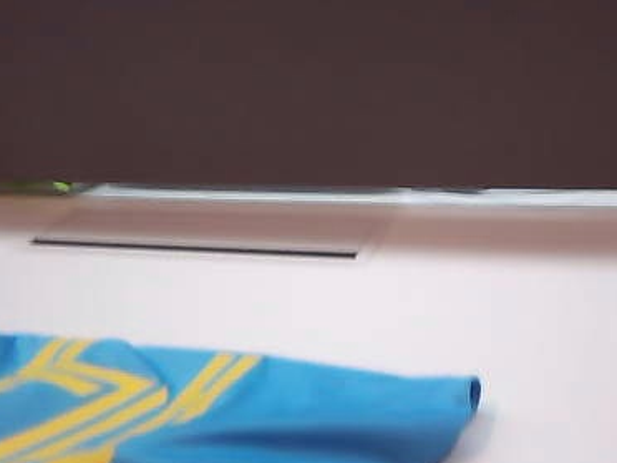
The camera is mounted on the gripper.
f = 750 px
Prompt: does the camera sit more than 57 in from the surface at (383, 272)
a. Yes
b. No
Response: b. No

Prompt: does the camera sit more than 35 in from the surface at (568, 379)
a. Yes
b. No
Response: b. No

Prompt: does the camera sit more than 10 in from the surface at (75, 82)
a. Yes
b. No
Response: a. Yes

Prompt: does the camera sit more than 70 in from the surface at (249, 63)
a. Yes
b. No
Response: b. No

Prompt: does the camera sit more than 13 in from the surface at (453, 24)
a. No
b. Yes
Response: b. Yes

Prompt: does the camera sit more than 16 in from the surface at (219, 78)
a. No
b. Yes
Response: b. Yes

